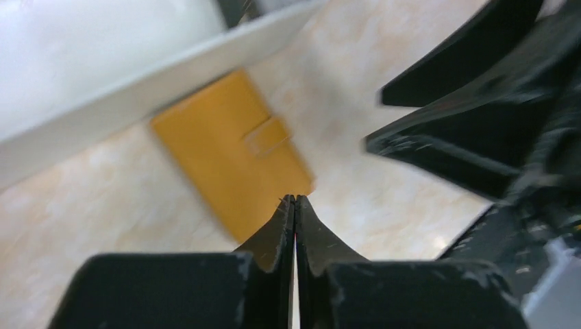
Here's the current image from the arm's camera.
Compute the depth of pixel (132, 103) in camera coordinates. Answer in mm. about 161 mm
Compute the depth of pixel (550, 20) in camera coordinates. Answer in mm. about 104 mm
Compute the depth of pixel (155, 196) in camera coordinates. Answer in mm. about 207 mm
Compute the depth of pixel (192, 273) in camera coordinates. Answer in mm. about 32 mm
